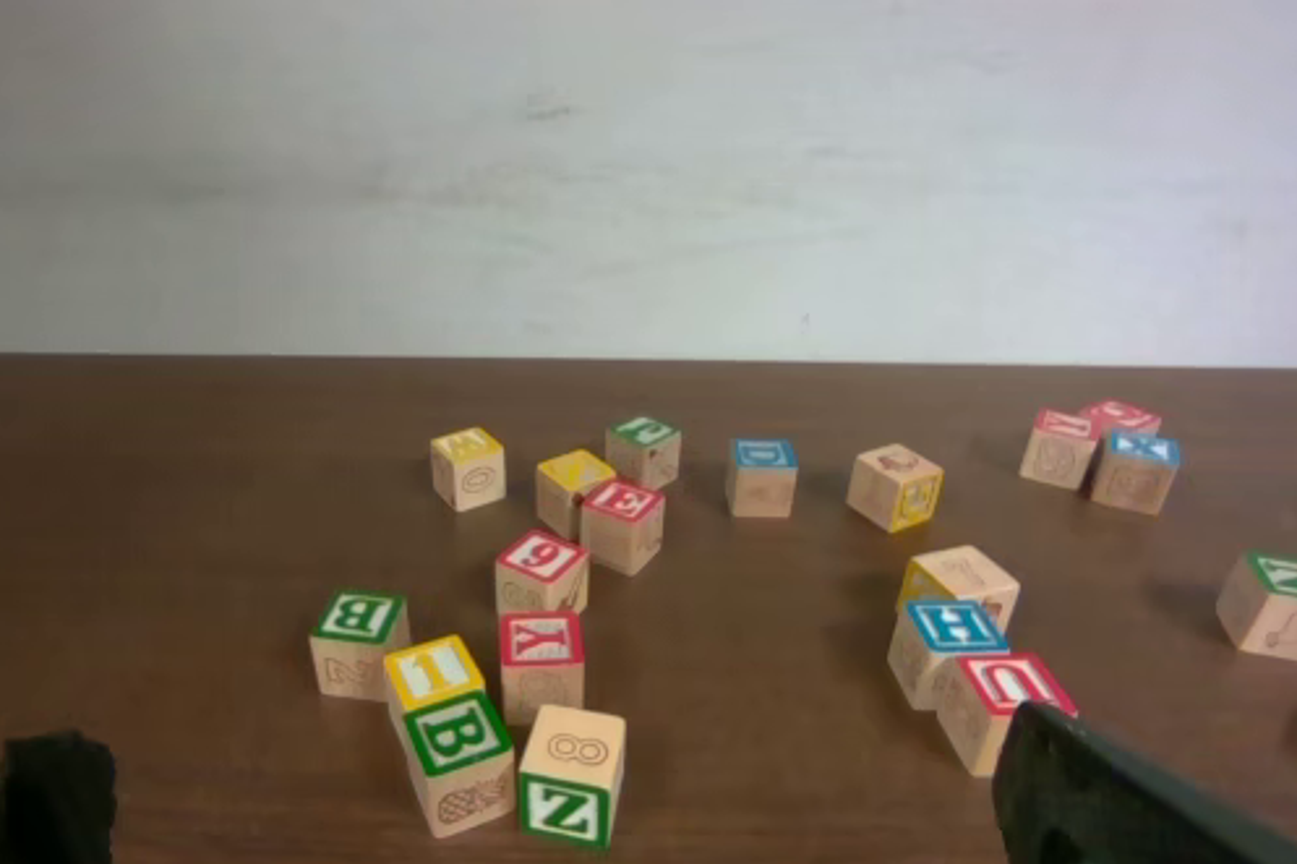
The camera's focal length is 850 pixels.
(1) Determine the physical width of the pale wooden block @ (575, 745). In cm, please.
Solution: Probably around 3.0 cm.
(2) In three-dimensional space, how far apart are the pale wooden block @ (575, 745) and the green block @ (564, 807), in cm?
Solution: About 1.9 cm, straight-line.
(3) depth of the pale wooden block @ (575, 745)
In cm, please.
Solution: 27.4 cm, roughly.
